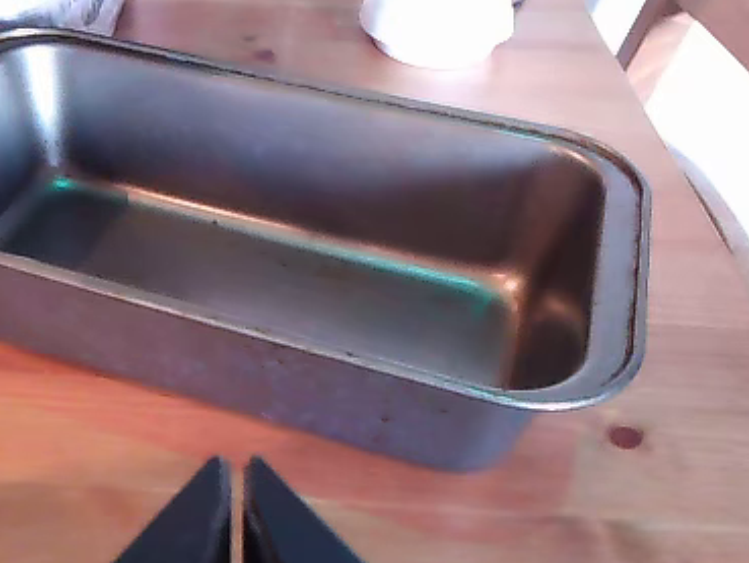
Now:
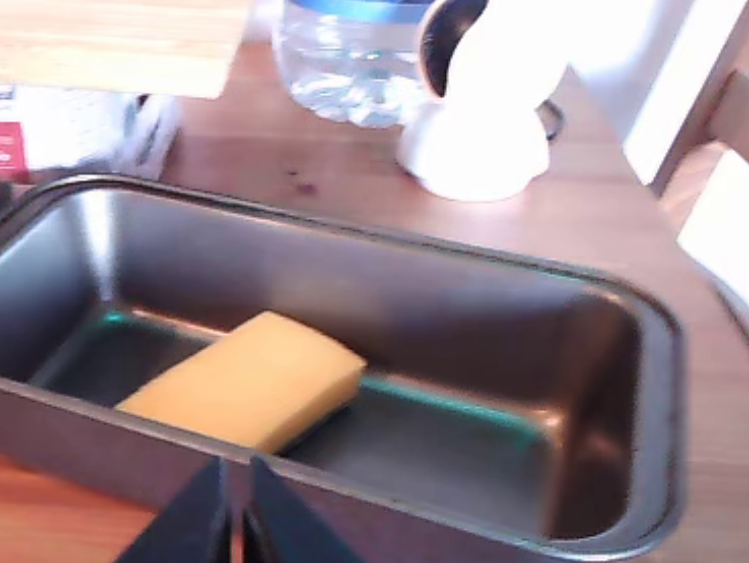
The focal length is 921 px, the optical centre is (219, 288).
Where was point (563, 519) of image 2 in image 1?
[519, 373]
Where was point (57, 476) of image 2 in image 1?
[5, 342]
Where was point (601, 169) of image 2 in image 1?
[568, 37]
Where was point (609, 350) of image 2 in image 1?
[571, 210]
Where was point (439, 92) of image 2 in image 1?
out of view
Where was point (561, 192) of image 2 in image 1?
[526, 59]
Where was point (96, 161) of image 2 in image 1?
[39, 16]
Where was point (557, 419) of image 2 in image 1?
[515, 283]
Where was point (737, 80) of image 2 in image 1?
out of view
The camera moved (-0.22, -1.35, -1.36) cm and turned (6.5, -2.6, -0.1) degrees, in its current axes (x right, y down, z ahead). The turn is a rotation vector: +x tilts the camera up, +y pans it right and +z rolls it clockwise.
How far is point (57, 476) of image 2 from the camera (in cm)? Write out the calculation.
Match in image 1: (5, 342)
Lens distortion: small
Corrected for the turn = (5, 342) rotated by (-6.5, 2.6, 0.1) degrees = (46, 447)
Disparity in y = 447 − 476 = -29 px
Pixels from centre = 447 − 288 = 159 px
Depth = (focal length × move down − pixels from centre × move ahead) ÷ disparity = (921 × (-1.35) − 159 × (-1.36)) ÷ (-29) = (-1243.35 − (-216.24)) ÷ (-29) = -1027.11 ÷ (-29) = 35.4 cm
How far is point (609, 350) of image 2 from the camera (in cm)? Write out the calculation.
Match in image 1: (571, 210)
Lens distortion: small
Corrected for the turn = (571, 210) rotated by (-6.5, 2.6, 0.1) degrees = (619, 315)
Disparity in y = 315 − 350 = -35 px
Pixels from centre = 315 − 288 = 27 px
Depth = (focal length × move down − pixels from centre × move ahead) ÷ disparity = (921 × (-1.35) − 27 × (-1.36)) ÷ (-35) = (-1243.35 − (-36.72)) ÷ (-35) = -1206.63 ÷ (-35) = 34.5 cm
